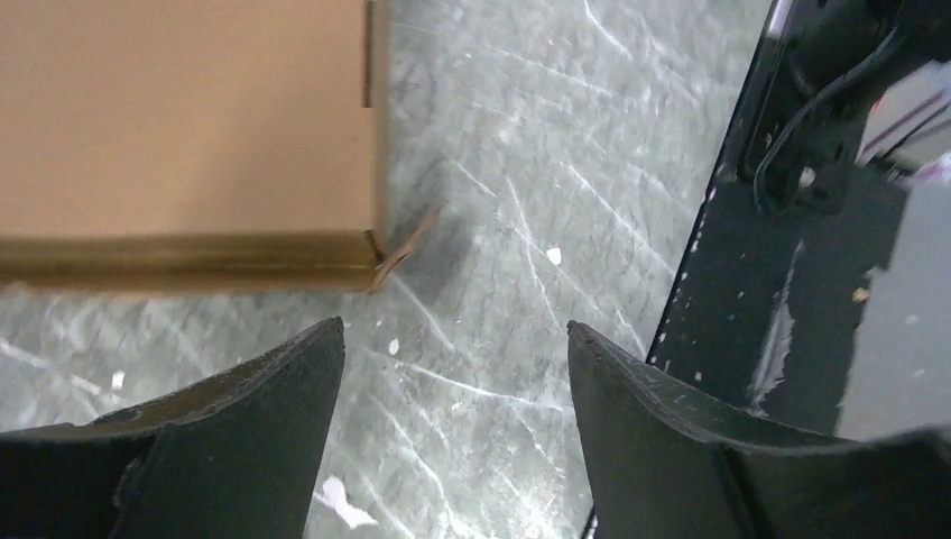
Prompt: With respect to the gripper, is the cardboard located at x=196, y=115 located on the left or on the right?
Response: Left

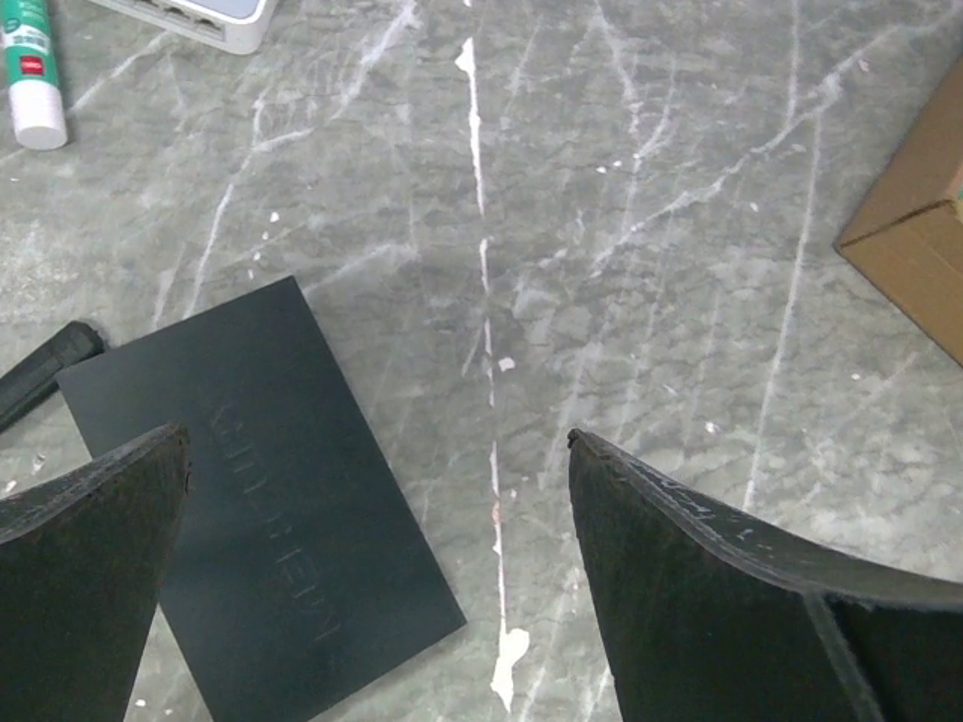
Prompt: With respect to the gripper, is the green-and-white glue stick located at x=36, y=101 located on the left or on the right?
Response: Left

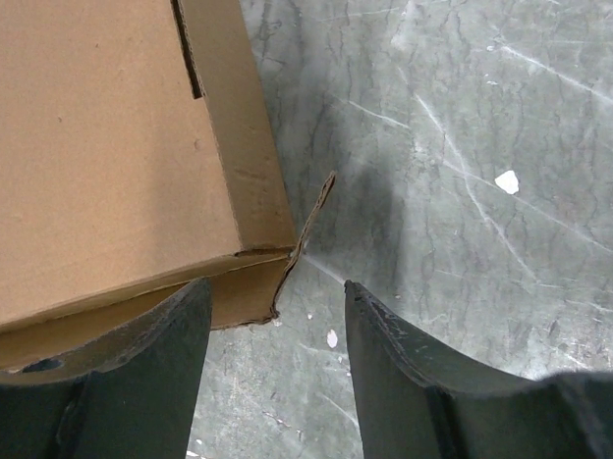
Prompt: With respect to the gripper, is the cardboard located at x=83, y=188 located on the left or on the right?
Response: Left

